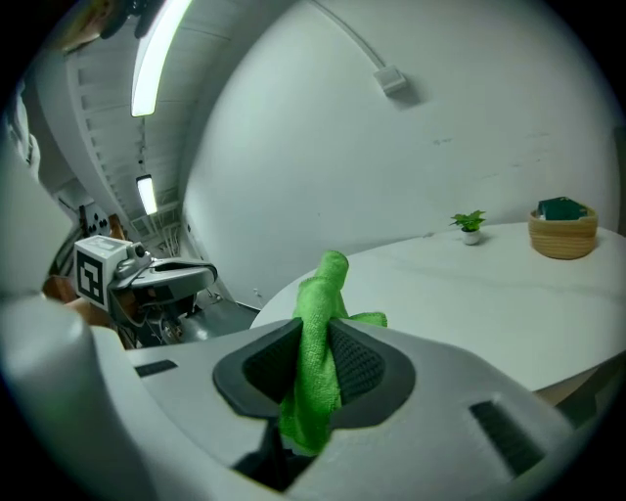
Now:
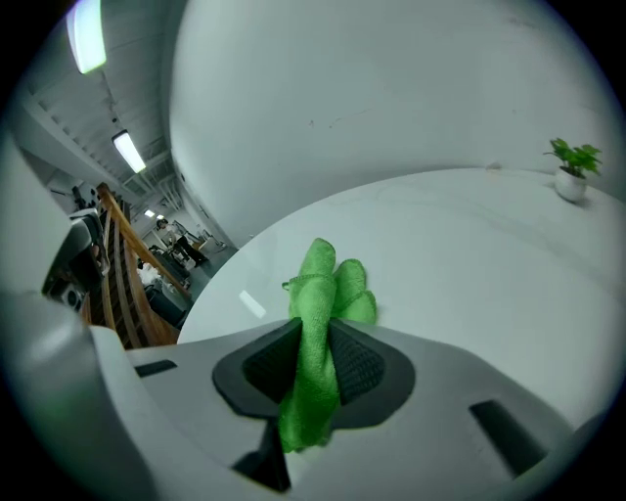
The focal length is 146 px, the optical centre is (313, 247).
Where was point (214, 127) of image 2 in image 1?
[237, 198]
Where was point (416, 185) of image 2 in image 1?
[379, 253]
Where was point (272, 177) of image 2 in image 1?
[284, 244]
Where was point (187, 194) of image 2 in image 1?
[188, 243]
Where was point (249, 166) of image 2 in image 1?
[266, 234]
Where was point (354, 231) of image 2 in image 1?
[347, 281]
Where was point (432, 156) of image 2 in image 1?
[389, 234]
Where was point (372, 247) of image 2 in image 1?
[356, 287]
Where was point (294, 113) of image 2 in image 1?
[306, 205]
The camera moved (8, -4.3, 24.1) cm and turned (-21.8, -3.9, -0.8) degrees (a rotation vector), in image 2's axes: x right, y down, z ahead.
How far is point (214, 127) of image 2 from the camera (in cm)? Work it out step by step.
Same point in image 1: (237, 198)
Lens distortion: too large to triangulate
Depth by eye ~ 66.4 cm
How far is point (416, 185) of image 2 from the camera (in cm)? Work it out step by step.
Same point in image 1: (379, 253)
Lens distortion: too large to triangulate
Depth by eye ~ 25.9 cm
